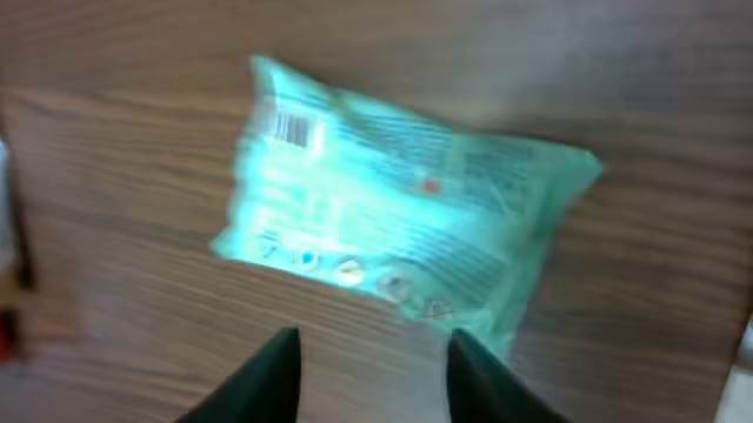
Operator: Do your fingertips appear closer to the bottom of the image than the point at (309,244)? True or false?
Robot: true
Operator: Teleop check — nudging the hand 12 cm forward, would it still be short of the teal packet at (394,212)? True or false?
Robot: false
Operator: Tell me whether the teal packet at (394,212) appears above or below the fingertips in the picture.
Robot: above
